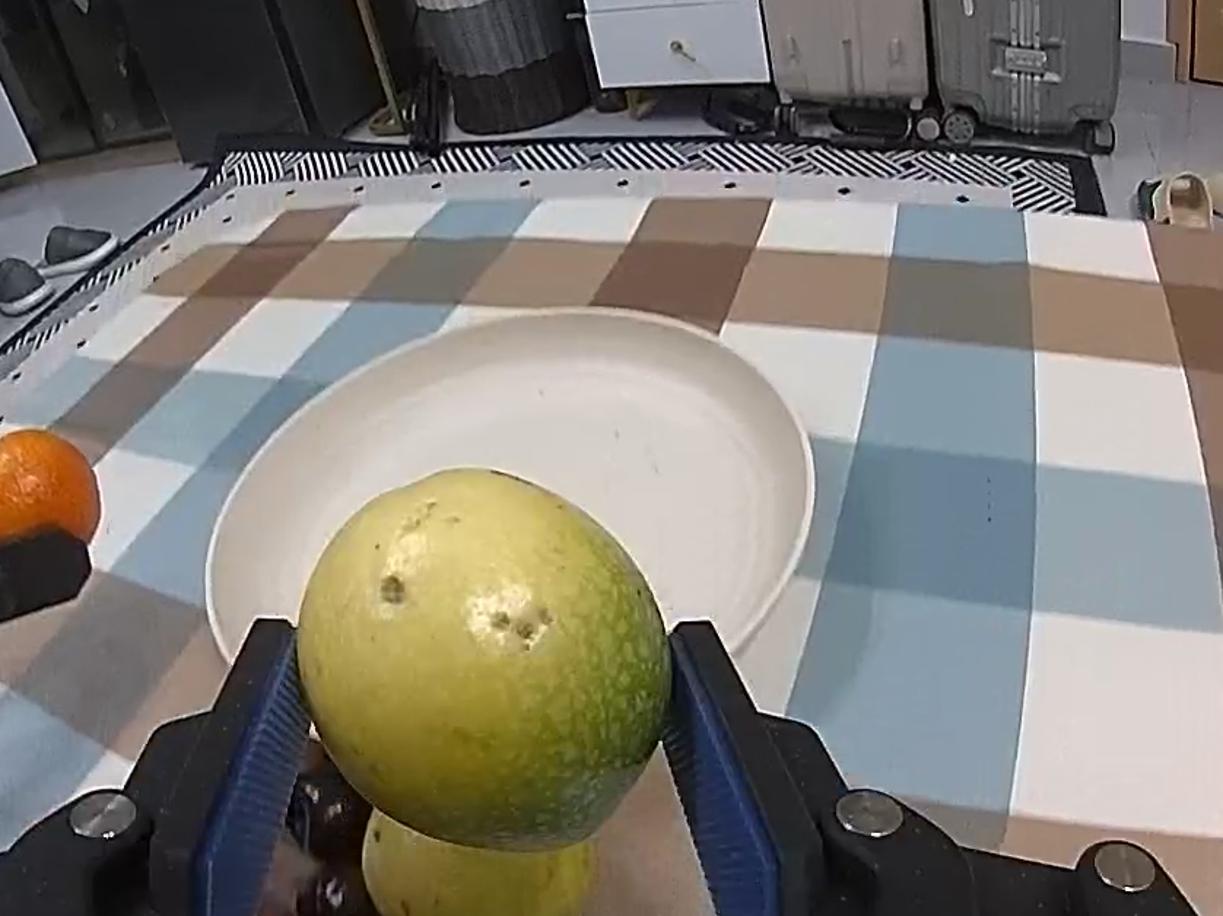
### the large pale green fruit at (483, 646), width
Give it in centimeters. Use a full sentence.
The estimated width of the large pale green fruit at (483, 646) is 4.8 centimeters.

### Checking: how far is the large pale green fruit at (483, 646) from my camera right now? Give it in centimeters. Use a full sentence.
In this image, the depth of the large pale green fruit at (483, 646) is roughly 9.9 centimeters.

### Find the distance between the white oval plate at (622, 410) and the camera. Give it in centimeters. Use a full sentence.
Relative to the camera, the white oval plate at (622, 410) sits at a depth of 32.9 centimeters.

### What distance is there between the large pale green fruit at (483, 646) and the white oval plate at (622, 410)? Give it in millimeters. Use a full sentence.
Going straight from the large pale green fruit at (483, 646) to the white oval plate at (622, 410) covers 238 millimeters.

